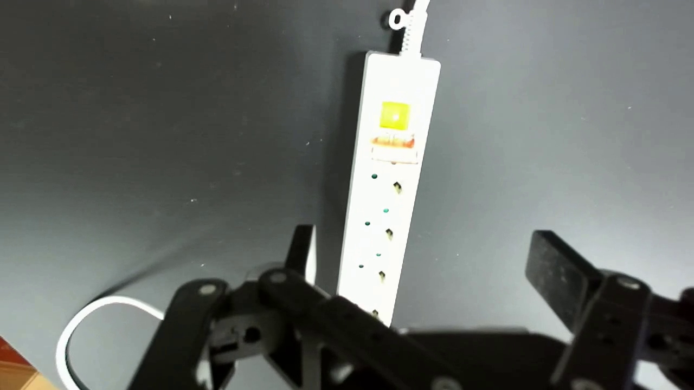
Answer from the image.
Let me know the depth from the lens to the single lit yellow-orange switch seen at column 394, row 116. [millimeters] ~282 mm.
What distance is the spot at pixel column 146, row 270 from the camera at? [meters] ~0.369 m.
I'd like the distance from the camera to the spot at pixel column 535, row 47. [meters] ~0.299 m.
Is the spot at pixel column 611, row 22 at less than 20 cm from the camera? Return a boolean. False
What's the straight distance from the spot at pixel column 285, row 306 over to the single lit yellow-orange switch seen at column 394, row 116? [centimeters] ~20.5 cm.
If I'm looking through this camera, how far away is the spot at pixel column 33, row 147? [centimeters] ~32.1 cm.
